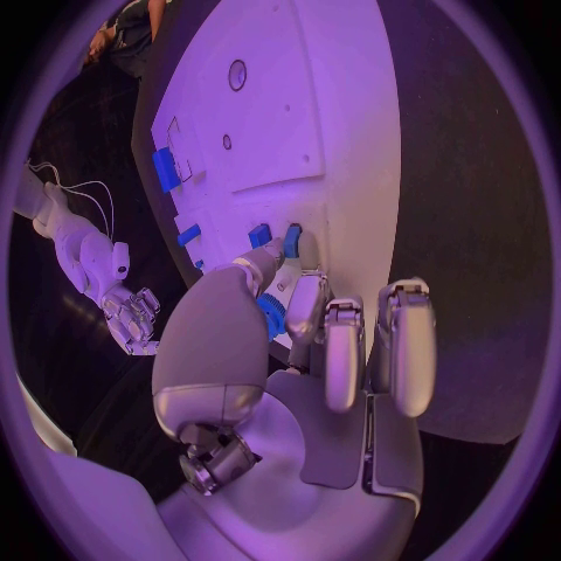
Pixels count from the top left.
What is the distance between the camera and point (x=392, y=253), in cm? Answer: about 11.6 centimetres
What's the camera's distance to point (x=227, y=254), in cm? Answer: about 24.5 centimetres
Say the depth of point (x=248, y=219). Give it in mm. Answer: about 179 millimetres
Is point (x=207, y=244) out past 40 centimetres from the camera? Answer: no
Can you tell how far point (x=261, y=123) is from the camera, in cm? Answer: about 11.0 centimetres
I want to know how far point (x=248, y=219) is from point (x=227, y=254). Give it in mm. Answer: about 85 millimetres
